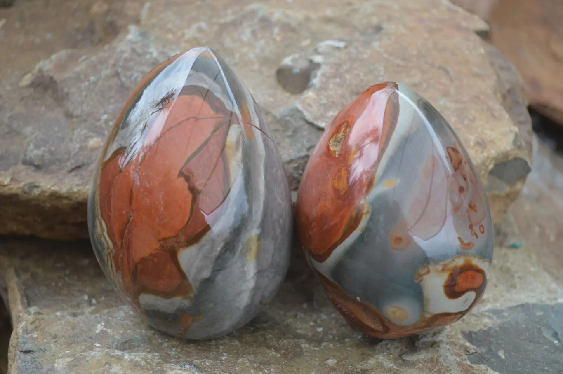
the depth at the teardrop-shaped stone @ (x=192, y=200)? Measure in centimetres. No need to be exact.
about 29 cm
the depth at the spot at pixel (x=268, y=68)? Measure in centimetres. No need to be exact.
about 42 cm
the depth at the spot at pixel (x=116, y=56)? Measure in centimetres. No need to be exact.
about 41 cm
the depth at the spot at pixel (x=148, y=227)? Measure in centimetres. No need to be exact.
about 29 cm
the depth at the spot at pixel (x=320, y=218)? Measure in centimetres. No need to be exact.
about 31 cm
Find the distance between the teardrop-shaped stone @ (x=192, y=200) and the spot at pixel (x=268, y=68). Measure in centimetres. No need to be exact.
about 14 cm
